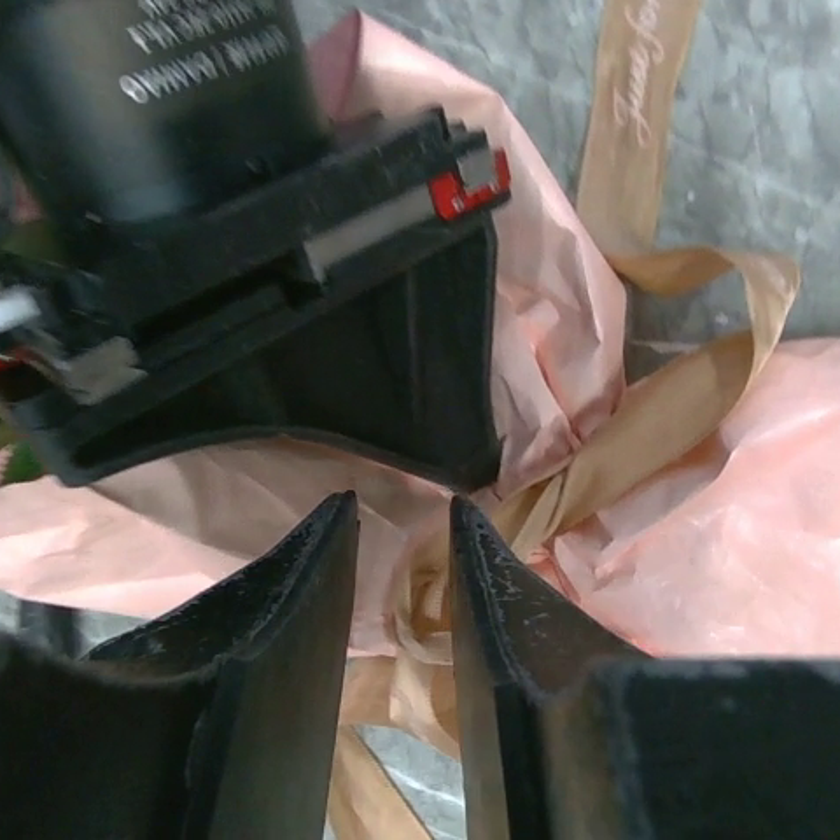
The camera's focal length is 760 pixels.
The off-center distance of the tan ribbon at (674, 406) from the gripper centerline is 61 mm right.
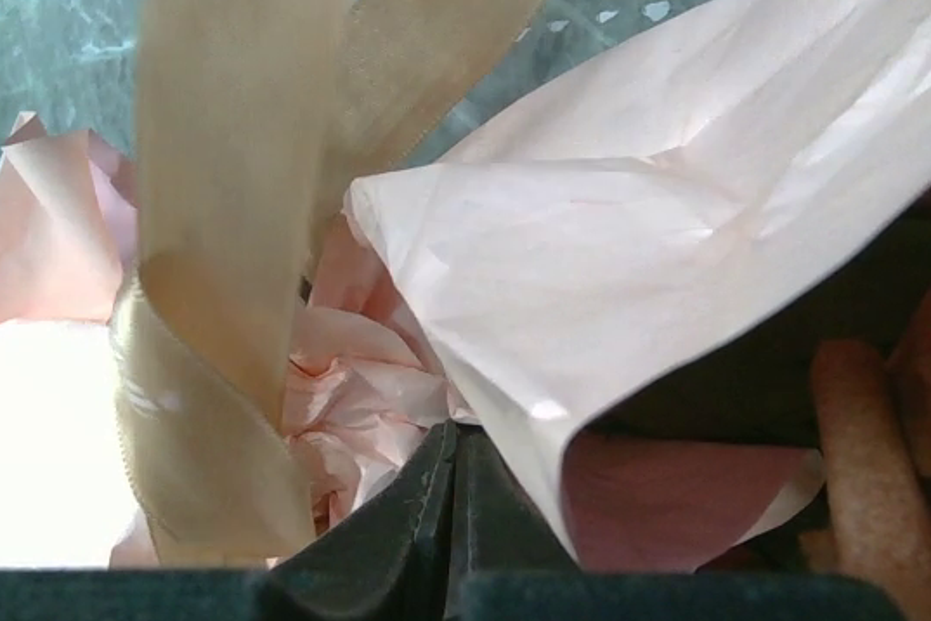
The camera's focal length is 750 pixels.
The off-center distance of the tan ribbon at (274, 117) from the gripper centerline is 27 mm left.
